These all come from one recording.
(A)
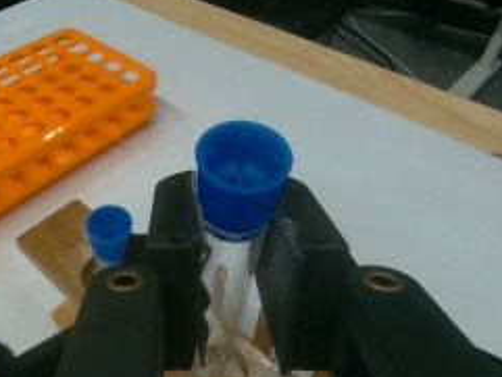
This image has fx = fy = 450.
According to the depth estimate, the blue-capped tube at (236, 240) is 84mm from the camera.
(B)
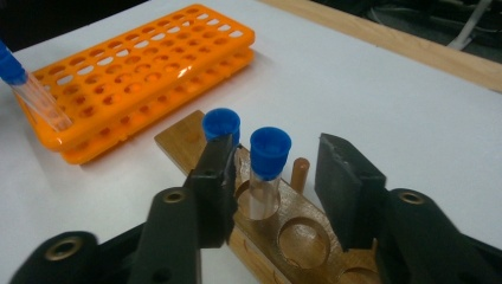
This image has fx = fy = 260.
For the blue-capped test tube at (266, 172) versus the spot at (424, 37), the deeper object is the spot at (424, 37).
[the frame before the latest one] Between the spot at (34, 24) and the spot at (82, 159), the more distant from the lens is the spot at (34, 24).
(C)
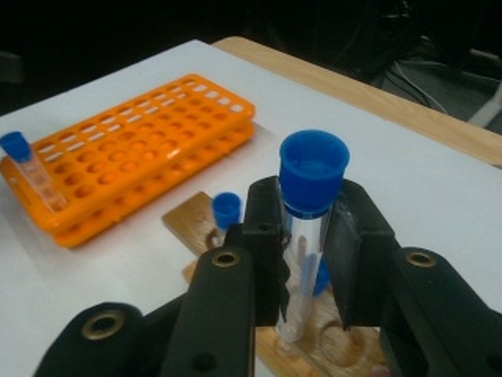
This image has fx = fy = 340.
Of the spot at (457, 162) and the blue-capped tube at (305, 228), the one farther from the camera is the spot at (457, 162).
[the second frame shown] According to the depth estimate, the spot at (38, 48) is 402mm from the camera.
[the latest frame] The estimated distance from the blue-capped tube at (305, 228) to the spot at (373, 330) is 120mm.
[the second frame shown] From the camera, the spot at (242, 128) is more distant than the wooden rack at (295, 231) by 154mm.
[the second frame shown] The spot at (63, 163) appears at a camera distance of 259mm.
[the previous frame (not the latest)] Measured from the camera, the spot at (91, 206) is 227mm away.
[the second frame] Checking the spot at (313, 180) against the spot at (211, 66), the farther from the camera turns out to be the spot at (211, 66).
